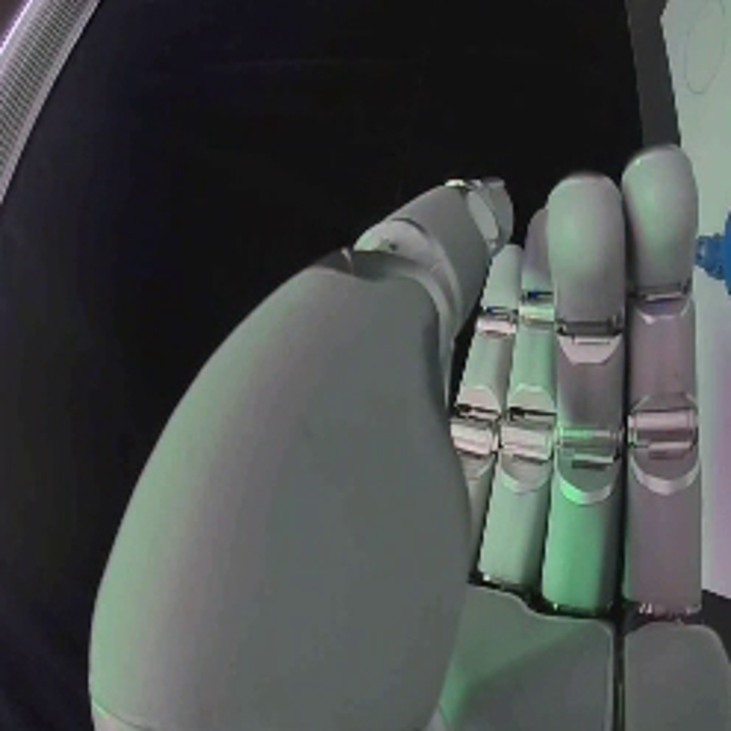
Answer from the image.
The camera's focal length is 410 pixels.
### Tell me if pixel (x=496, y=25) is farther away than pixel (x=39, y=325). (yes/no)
no

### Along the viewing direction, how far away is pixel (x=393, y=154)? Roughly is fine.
27 inches

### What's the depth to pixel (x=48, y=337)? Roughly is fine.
32 inches

